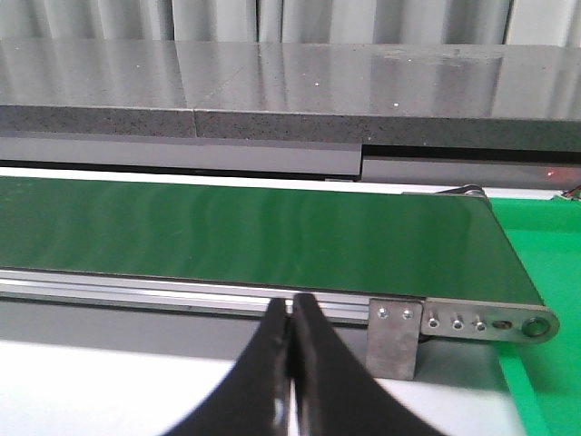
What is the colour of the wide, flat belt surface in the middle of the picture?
The belt surface is dark green.

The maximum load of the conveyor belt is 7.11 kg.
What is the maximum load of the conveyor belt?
The maximum load of the conveyor belt is 7.11 kg.

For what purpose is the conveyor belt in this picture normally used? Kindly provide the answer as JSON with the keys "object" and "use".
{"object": "conveyor belt", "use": "moving items from one place to another"}

So how far away from us is pixel (485,392) in this picture? Round it. Say it as you would aloud.
Twelve inches

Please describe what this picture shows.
The picture shows a dark green conveyor belt in a metal frame, with a white surface in front of it, a bright green area to the right, a grey speckled ledge behind it and a blurred dark pointed shape in the foreground.

